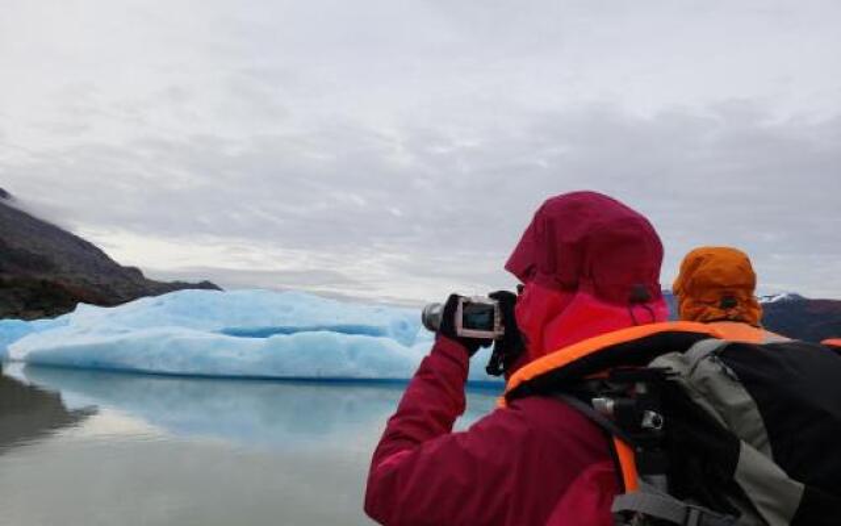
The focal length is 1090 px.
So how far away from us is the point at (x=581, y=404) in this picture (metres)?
I'd estimate 1.500 m.
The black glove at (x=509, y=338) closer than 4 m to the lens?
yes
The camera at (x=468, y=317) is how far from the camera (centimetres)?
Around 173.0 cm.
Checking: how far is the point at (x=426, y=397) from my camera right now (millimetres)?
1711 mm, roughly.
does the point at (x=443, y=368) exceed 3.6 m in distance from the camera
no
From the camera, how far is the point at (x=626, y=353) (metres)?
Maybe 1.505 m.
